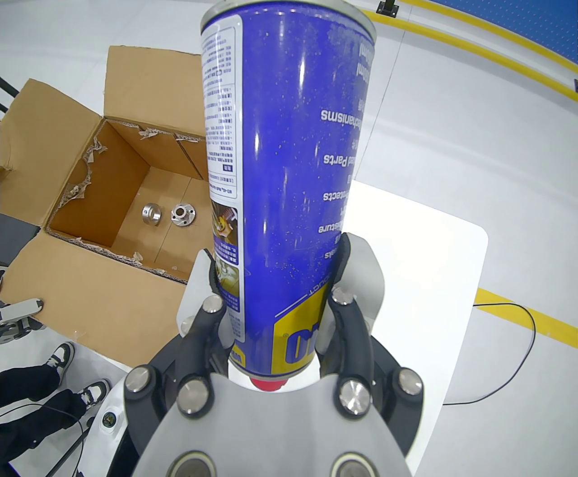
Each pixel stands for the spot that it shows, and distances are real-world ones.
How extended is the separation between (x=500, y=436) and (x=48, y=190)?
68.38 inches

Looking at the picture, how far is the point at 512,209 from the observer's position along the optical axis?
107.3 cm

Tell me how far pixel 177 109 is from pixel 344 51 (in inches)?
15.11

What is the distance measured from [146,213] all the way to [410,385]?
560 mm

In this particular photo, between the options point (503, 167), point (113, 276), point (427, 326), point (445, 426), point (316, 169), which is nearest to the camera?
point (316, 169)

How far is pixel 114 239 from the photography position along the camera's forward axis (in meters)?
0.502

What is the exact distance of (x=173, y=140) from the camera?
390 millimetres

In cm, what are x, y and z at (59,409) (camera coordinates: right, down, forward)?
(-93.3, 71.1, 82.0)

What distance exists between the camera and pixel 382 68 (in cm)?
131.3

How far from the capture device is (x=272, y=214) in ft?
0.244

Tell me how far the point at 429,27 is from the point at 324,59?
212.5 centimetres

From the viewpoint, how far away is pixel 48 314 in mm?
305

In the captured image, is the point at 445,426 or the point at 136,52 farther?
the point at 445,426

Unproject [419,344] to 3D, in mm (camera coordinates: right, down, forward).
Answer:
(269, 214, 428)

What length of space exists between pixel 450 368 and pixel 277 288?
0.522 meters

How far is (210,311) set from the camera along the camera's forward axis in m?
0.085

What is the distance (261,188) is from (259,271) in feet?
0.105

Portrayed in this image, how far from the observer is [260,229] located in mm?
77

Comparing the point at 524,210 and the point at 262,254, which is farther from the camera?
the point at 524,210

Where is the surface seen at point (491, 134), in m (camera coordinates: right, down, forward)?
(1.198, -0.597, 1.171)

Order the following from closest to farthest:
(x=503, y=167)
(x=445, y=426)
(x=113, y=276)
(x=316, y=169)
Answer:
(x=316, y=169), (x=113, y=276), (x=445, y=426), (x=503, y=167)

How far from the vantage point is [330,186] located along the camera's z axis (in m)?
0.077

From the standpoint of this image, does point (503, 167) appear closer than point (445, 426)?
No
